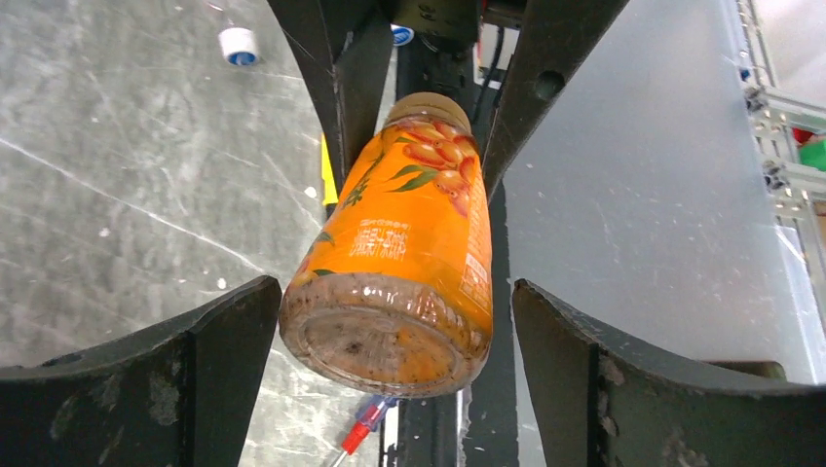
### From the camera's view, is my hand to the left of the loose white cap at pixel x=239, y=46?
No

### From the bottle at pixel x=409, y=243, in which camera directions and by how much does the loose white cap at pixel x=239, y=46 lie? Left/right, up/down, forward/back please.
15.0 centimetres to the left, 16.8 centimetres up, 25.8 centimetres forward

